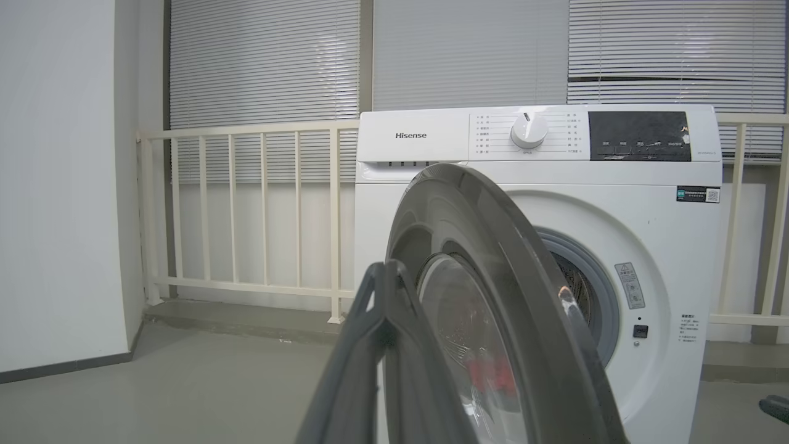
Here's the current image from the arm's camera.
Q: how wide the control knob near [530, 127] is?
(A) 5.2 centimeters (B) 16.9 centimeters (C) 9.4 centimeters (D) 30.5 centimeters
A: A
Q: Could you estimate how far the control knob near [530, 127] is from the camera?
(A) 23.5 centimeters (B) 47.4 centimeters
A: B
